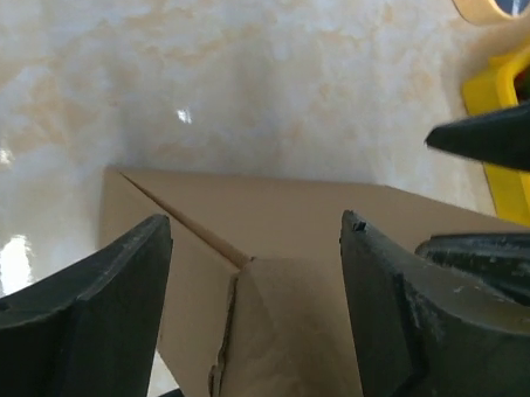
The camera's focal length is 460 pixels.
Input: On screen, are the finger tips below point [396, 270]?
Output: no
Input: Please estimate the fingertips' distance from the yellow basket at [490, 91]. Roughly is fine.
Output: 0.42 metres
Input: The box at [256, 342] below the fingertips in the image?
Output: yes
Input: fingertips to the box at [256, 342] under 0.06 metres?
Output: yes
